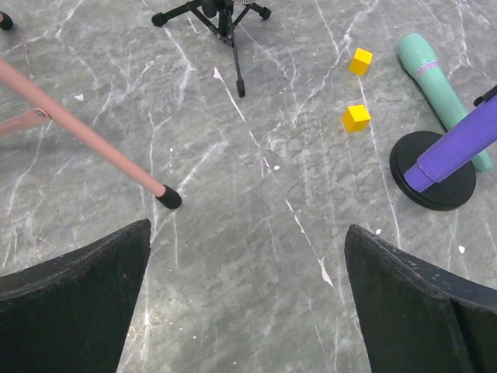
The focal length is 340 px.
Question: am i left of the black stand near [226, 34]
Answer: no

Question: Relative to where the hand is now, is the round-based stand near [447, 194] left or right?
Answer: right

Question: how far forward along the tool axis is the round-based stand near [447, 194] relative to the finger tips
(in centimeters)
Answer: 17.8

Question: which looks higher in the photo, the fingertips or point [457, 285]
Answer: the fingertips

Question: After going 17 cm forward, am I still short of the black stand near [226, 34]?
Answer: yes

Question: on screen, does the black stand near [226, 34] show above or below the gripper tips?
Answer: above

